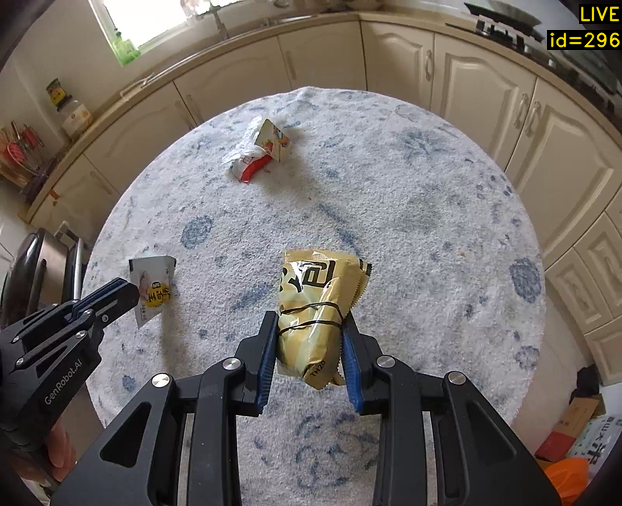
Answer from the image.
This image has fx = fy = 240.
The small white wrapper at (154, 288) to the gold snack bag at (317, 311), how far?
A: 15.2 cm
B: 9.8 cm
A
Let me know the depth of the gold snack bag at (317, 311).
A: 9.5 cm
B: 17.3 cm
A
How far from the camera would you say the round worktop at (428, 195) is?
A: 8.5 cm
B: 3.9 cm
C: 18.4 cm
C
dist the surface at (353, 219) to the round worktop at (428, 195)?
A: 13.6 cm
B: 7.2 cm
B
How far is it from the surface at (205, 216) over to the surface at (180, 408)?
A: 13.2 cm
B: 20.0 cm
B
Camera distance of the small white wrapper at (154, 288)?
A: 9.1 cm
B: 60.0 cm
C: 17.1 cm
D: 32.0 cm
C
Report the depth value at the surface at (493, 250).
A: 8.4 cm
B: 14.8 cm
B
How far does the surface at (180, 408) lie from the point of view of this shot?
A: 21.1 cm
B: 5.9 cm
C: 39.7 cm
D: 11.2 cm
B
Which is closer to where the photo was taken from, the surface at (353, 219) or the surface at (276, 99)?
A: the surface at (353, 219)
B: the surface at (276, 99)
A
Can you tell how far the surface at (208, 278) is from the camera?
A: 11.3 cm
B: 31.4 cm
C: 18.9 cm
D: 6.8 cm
C
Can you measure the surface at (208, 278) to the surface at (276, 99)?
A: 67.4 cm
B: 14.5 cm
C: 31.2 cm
C
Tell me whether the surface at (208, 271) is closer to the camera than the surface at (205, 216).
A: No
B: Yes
B
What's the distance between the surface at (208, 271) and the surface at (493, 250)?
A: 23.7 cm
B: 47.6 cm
A
